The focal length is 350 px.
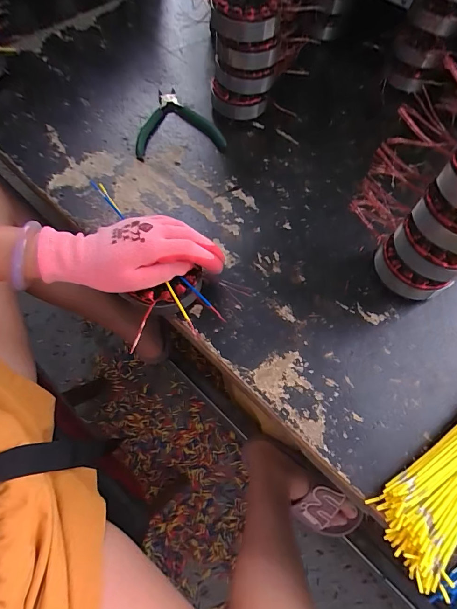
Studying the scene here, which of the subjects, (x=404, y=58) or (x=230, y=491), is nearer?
(x=404, y=58)

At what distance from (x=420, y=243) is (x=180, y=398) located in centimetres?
70.4

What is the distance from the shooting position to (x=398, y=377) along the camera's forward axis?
1.227ft

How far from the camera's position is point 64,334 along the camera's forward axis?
0.969 meters

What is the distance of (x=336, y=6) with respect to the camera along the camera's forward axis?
615 mm

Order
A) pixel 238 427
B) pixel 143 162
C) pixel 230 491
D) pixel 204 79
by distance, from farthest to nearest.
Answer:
1. pixel 230 491
2. pixel 238 427
3. pixel 204 79
4. pixel 143 162

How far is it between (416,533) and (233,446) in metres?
0.604

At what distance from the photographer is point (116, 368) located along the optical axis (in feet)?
3.051

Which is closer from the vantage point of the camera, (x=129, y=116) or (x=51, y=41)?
(x=129, y=116)

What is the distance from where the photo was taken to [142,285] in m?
0.344

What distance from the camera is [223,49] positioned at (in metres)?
0.473

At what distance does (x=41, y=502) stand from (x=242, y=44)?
580 millimetres

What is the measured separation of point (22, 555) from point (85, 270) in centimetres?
27.0

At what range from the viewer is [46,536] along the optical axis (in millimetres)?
345

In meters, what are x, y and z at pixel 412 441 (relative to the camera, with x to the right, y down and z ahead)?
(0.184, 0.138, 0.347)

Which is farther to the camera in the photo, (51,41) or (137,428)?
(137,428)

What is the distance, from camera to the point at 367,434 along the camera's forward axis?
347 millimetres

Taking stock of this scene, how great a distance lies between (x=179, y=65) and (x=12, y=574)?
0.740 m

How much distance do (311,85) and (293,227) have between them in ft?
1.048

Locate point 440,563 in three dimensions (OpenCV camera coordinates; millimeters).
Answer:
(181, 221, 294)

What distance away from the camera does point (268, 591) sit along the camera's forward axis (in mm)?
390

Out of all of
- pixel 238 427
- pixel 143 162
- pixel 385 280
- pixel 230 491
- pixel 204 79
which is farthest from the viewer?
pixel 230 491

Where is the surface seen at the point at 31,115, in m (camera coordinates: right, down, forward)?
(-0.294, -0.283, 0.521)
